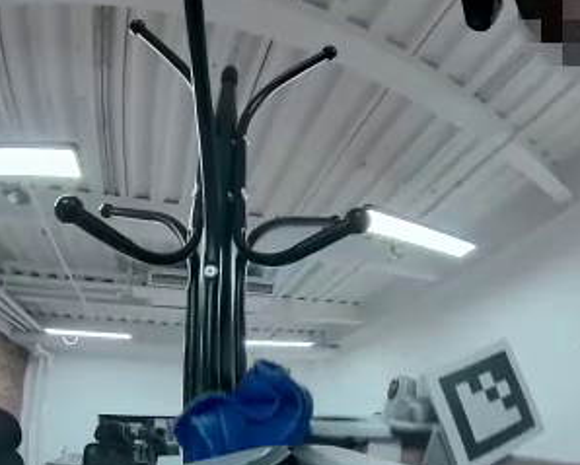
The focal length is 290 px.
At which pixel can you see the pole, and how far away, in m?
(211, 300), 0.217 m

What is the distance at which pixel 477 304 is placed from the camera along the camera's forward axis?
286.3 cm

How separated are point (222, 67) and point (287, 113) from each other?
49.3 cm

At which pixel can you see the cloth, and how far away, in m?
[244,421], 0.160 m

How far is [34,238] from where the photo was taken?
2.469 m

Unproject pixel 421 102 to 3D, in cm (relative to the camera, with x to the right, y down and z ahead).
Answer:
(73.5, -76.3, 160.5)

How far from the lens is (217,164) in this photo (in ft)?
0.861

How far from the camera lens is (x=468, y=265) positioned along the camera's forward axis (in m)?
3.092

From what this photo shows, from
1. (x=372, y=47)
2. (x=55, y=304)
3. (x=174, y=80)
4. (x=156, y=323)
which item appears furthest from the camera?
(x=156, y=323)

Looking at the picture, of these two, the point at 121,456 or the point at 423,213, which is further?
the point at 423,213

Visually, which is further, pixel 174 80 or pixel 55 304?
pixel 55 304

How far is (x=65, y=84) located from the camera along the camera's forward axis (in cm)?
147.5

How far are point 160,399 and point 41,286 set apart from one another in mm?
2486

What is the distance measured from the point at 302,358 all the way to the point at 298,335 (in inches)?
19.14

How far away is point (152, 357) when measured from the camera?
4235 mm

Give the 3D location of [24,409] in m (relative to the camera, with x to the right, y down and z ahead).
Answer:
(-4.124, 2.476, 3.004)

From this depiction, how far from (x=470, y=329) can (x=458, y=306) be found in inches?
12.22

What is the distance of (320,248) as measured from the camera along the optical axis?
239mm

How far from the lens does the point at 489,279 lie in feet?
9.242
